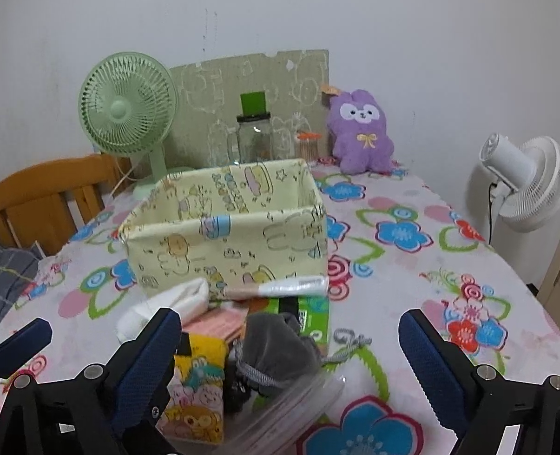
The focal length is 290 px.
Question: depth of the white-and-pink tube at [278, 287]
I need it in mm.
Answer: ~248 mm

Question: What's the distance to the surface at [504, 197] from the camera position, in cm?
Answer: ~60 cm

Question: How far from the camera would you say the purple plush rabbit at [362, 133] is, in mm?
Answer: ~564 mm

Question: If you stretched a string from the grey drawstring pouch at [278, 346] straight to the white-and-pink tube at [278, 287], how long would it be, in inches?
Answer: ~3 in

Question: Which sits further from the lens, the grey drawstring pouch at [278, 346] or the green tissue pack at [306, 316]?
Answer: the green tissue pack

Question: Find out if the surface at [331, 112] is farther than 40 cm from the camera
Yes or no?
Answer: yes

